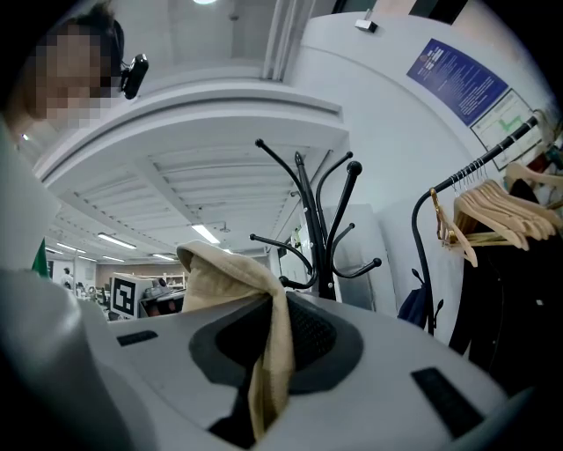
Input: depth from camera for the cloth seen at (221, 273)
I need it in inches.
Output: The camera is 4.5 in from the cloth seen at (221, 273).
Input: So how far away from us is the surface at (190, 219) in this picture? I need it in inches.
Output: 83.8 in, roughly.
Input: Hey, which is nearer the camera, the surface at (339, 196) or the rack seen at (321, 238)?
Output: Pretty sure it's the rack seen at (321, 238).
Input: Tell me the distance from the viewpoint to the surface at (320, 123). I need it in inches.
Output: Roughly 33.8 in.
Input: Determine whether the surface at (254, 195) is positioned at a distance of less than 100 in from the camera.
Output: yes
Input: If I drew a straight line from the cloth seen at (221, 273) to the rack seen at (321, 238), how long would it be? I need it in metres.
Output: approx 0.256 m
